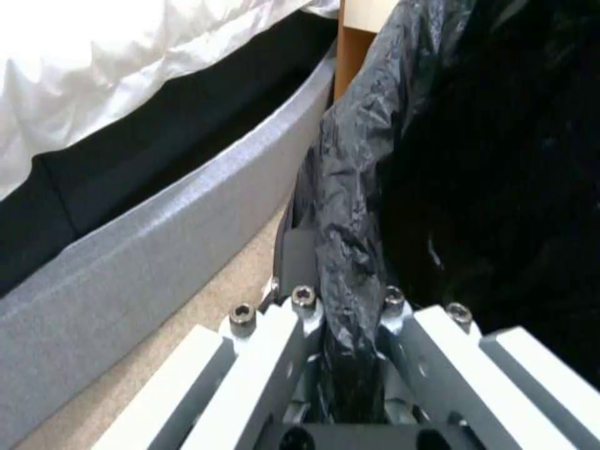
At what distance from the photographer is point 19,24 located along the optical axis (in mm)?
279

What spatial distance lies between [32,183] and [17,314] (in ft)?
0.419

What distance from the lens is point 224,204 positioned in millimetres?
589

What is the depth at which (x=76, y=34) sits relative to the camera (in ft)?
1.047

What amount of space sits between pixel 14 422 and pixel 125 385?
0.137 metres

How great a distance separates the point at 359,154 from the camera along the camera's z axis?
0.117 meters

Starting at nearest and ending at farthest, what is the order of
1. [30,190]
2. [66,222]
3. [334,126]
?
[334,126] → [30,190] → [66,222]

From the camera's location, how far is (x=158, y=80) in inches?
17.16

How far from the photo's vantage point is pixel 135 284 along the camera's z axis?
1.626ft

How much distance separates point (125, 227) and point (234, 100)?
0.263 meters

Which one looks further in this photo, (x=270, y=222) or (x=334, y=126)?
(x=270, y=222)

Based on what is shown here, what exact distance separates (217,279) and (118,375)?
8.42 inches

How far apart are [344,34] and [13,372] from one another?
32.81 inches

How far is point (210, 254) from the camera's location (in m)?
0.606

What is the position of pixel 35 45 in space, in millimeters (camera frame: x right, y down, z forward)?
(-256, -129, 292)

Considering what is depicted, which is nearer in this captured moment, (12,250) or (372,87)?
(372,87)

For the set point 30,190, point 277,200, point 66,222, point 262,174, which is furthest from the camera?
point 277,200

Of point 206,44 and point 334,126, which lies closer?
point 334,126

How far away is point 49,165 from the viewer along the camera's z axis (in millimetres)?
375

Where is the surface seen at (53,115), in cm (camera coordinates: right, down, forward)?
(-26.8, -8.8, 32.8)

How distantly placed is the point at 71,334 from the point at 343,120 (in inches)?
19.58

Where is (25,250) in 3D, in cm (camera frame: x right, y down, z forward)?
(-34.6, 2.5, 37.9)

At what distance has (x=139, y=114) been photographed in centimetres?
44.5
